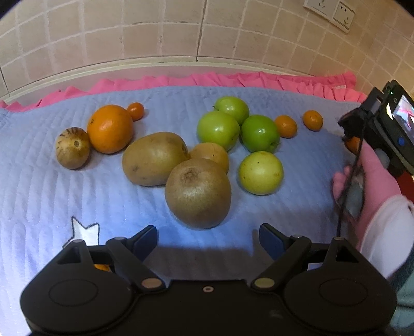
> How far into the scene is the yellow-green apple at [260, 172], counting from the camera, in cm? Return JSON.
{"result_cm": 18.8}
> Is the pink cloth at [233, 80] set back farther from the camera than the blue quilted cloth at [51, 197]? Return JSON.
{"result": true}
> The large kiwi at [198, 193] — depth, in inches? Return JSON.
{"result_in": 5.4}
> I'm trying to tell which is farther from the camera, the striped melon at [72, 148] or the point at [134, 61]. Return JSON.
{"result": "point at [134, 61]"}
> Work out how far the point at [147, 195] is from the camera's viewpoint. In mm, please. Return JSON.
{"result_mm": 186}
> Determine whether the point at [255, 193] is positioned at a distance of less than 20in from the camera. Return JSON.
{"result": true}
